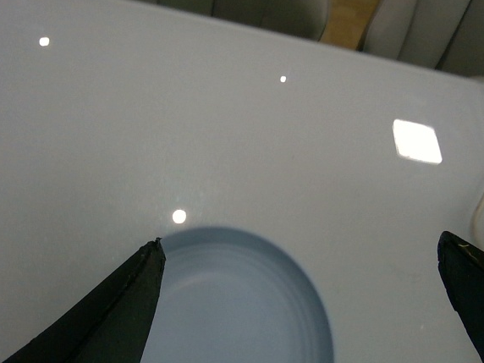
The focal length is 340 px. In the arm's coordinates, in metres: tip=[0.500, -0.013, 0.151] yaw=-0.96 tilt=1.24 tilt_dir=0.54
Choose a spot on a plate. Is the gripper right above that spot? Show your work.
Plate: at (235, 305)
Spot straight below the gripper: below the picture
Error right in the picture: about 0.024 m
Error up in the picture: about 0.050 m
Picture right, in the arm's axes = (cos(yaw), sin(yaw)) = (cos(-0.96), sin(-0.96)) = (0.574, -0.819)
Picture up, in the arm's axes = (-sin(yaw), cos(yaw)) = (0.819, 0.574)
Move = error right * picture right + error up * picture up = 0.024 * (0.574, -0.819) + 0.050 * (0.819, 0.574) = (0.055, 0.009) m
Target = tip + move = (0.500, -0.013) + (0.055, 0.009) = (0.555, -0.004) m
Length of the move = sqrt(0.055^2 + 0.009^2) = 0.056 m
Lined up (within 0.02 m)? 0.056 >= 0.02, so no
